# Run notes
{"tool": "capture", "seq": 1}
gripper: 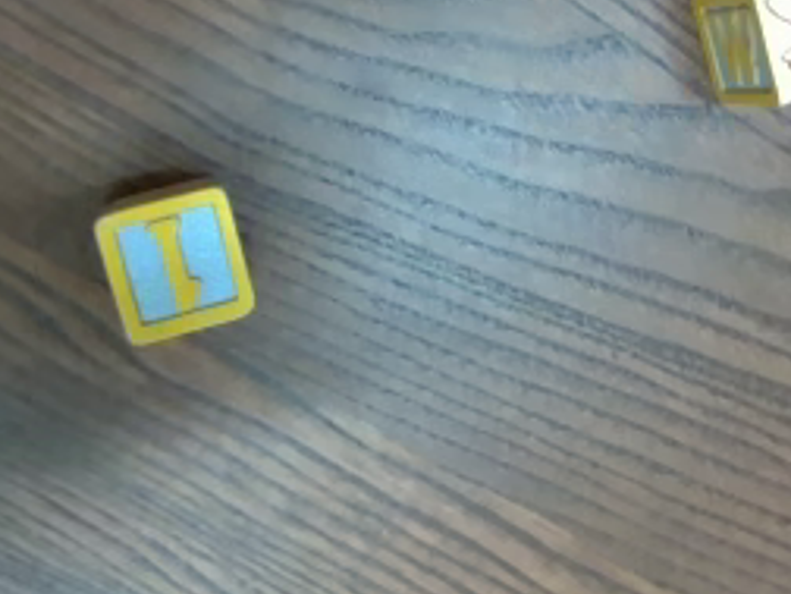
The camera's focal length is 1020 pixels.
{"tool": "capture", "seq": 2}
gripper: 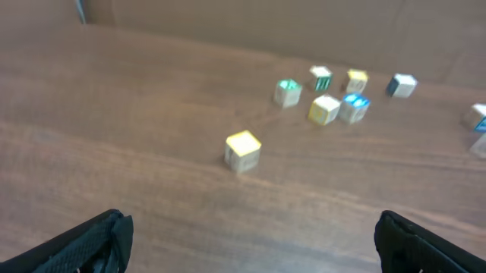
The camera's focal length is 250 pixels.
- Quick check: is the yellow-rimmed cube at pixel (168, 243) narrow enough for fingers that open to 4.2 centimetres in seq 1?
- Yes.
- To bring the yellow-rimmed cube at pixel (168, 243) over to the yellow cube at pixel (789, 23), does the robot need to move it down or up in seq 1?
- Up.
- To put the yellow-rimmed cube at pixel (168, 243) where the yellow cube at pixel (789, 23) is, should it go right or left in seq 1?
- Right.
